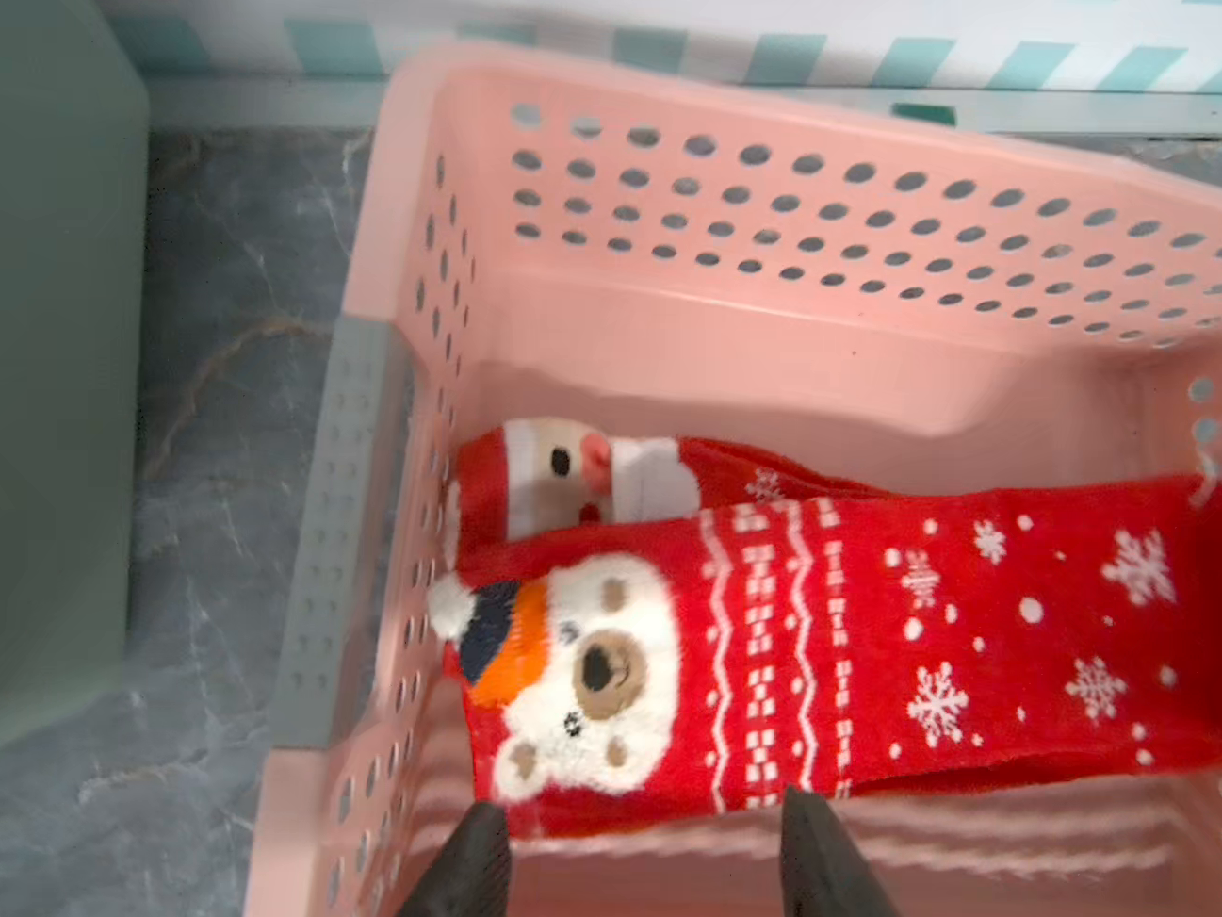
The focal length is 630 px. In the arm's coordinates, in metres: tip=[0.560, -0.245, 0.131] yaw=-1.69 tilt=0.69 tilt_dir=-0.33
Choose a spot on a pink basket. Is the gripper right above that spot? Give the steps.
Pink basket: pixel (947, 311)
Where the gripper would land: (593, 754)
Gap right in the picture ~ 0.128 m
Gap up in the picture ~ 0.132 m
Picture right, in the arm's axes = (cos(yaw), sin(yaw)) = (cos(-1.69), sin(-1.69)) = (-0.119, -0.993)
Picture up, in the arm's axes = (-sin(yaw), cos(yaw)) = (0.993, -0.119)
Move = gap right * picture right + gap up * picture up = 0.128 * (-0.119, -0.993) + 0.132 * (0.993, -0.119) = (0.116, -0.143) m
New position = tip + move = (0.560, -0.245) + (0.116, -0.143) = (0.676, -0.388) m
Length of the move = sqrt(0.116**2 + (-0.143)**2) = 0.184 m
Lined up (within 0.02 m)? 0.184 >= 0.02, so no
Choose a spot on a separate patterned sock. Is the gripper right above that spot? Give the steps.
Separate patterned sock: pixel (1003, 637)
Where the gripper would land: (593, 754)
Gap right in the picture ~ 0.131 m
Gap up in the picture ~ 0.026 m
Picture right, in the arm's axes = (cos(yaw), sin(yaw)) = (cos(-1.69), sin(-1.69)) = (-0.119, -0.993)
Picture up, in the arm's axes = (-sin(yaw), cos(yaw)) = (0.993, -0.119)
Move = gap right * picture right + gap up * picture up = 0.131 * (-0.119, -0.993) + 0.026 * (0.993, -0.119) = (0.010, -0.133) m
New position = tip + move = (0.560, -0.245) + (0.010, -0.133) = (0.570, -0.378) m
Length of the move = sqrt(0.010**2 + (-0.133)**2) = 0.133 m
Lined up (within 0.02 m)? 0.133 >= 0.02, so no
